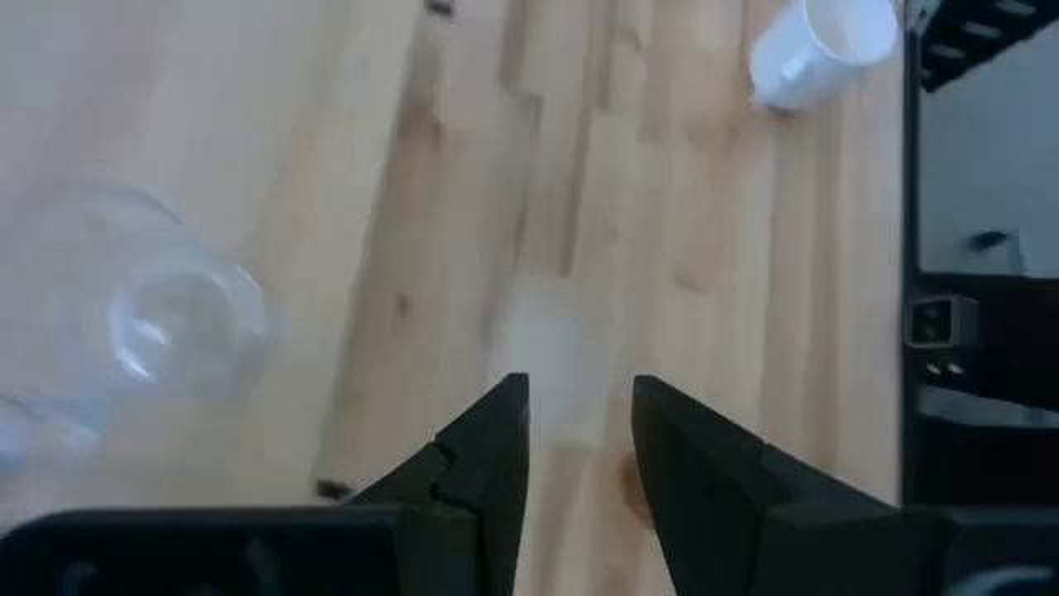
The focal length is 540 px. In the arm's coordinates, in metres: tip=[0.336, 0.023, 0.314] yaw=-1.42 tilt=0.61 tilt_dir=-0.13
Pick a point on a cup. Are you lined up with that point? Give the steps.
Cup: at (158, 315)
Spot straight below the gripper: (472, 422)
Offset right in the picture ~ -0.156 m
Offset up in the picture ~ 0.045 m
Picture right, in the arm's axes = (cos(yaw), sin(yaw)) = (cos(-1.42), sin(-1.42)) = (0.150, -0.989)
Picture up, in the arm's axes = (-sin(yaw), cos(yaw)) = (0.989, 0.150)
Move = offset right * picture right + offset up * picture up = -0.156 * (0.150, -0.989) + 0.045 * (0.989, 0.150) = (0.021, 0.161) m
New position = tip + move = (0.336, 0.023) + (0.021, 0.161) = (0.357, 0.184) m
Distance to move = sqrt(0.021**2 + 0.161**2) = 0.162 m
Lined up (within 0.02 m)? 0.162 >= 0.02, so no
